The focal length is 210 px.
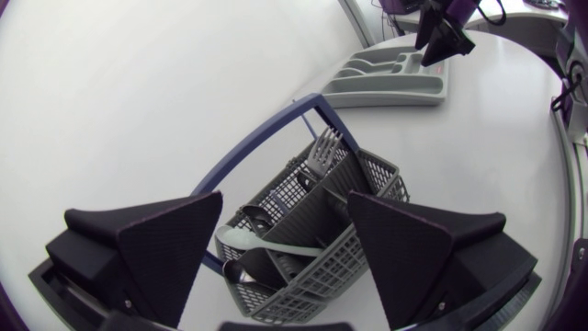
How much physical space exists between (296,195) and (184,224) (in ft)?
0.87

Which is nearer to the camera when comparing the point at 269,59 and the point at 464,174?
the point at 464,174

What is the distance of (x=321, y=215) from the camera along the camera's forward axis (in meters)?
0.26

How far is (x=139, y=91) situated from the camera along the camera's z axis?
51.8 cm

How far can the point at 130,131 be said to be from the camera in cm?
51.5

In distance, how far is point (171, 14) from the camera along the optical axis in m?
0.53

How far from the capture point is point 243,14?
2.278 feet

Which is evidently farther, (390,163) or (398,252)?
(390,163)

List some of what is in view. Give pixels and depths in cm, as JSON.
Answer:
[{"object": "basket", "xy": [368, 184], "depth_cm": 27.5}, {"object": "pale green spoon", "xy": [275, 247], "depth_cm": 22.7}, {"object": "organizer", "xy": [390, 78], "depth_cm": 45.8}]

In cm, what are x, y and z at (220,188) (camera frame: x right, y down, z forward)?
(-20.8, 12.3, 63.2)

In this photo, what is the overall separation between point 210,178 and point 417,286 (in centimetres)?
17.0

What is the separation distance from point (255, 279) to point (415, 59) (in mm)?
643

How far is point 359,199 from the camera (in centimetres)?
9.2

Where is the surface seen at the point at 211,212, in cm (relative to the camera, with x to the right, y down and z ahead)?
(-3.5, 3.0, 9.1)

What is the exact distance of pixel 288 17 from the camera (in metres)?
0.83

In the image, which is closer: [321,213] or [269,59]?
[321,213]

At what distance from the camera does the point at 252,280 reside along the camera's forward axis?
0.22 m

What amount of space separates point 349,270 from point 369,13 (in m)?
1.67
